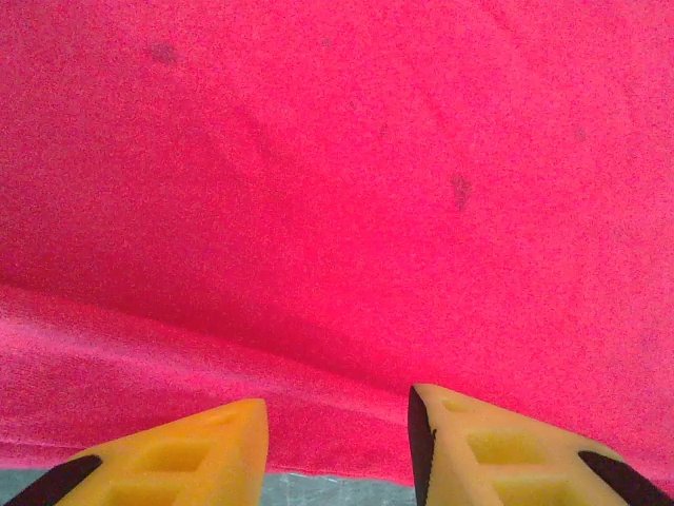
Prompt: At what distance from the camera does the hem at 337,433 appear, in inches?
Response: 6.2 inches

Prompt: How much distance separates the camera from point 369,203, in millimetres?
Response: 152 millimetres

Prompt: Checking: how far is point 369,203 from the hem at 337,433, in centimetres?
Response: 8.8 centimetres

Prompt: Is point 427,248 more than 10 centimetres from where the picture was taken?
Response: yes

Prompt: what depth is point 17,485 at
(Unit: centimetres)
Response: 12.1 centimetres

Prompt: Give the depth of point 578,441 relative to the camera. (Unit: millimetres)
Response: 65 millimetres

